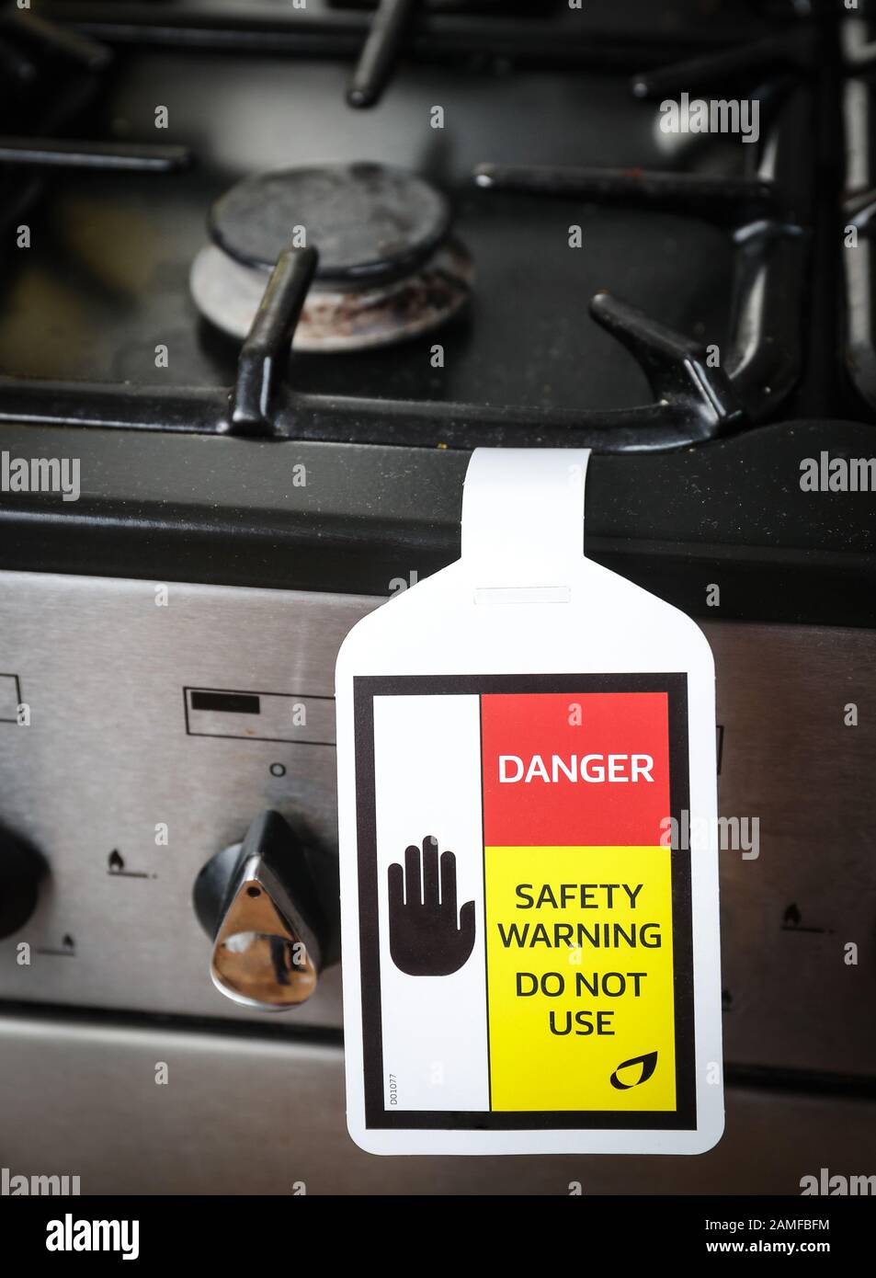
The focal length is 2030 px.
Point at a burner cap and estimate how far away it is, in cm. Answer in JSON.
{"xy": [335, 220], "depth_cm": 63.8}
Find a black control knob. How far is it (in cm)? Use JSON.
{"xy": [263, 917], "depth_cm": 52.4}
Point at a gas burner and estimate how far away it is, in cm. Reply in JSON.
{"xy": [354, 248], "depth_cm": 61.9}
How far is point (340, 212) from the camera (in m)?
0.642
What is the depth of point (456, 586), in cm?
50.2
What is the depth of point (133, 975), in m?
0.587
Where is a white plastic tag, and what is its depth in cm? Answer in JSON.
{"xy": [530, 848], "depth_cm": 51.2}
